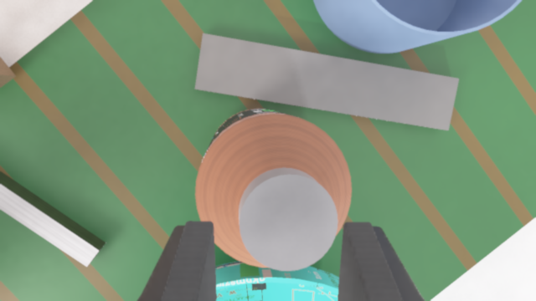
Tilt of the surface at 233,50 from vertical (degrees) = 90
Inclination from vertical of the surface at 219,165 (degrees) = 32
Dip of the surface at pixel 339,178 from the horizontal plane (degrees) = 58
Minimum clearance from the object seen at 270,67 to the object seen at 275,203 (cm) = 0.5
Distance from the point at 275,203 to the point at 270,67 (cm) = 14.6
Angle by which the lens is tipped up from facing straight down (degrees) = 8
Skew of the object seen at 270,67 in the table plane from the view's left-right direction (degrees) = 9
